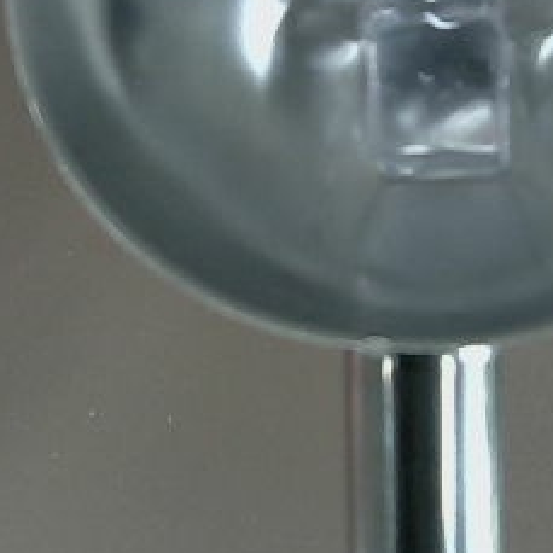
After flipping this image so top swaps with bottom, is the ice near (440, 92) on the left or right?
right
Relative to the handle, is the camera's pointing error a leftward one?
yes
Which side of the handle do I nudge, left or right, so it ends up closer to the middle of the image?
right
